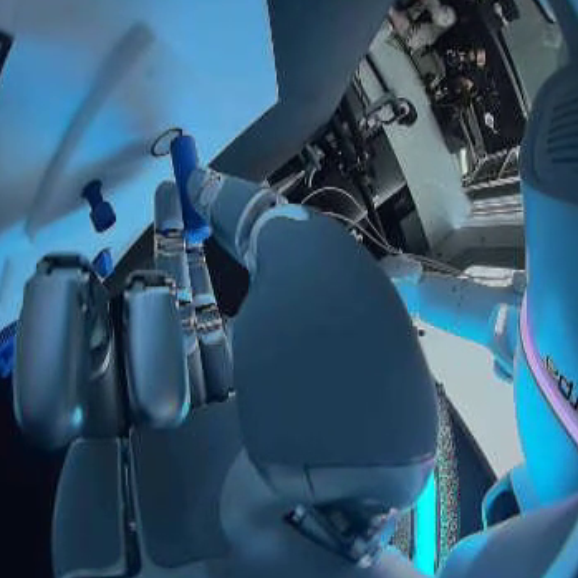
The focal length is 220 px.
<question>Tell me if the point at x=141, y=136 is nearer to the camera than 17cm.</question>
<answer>yes</answer>
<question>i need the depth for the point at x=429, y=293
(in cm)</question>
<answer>42.0</answer>
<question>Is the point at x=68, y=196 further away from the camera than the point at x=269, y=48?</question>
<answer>no</answer>
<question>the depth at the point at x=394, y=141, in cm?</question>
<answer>239.5</answer>
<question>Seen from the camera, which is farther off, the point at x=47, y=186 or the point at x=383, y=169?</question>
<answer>point at x=383, y=169</answer>
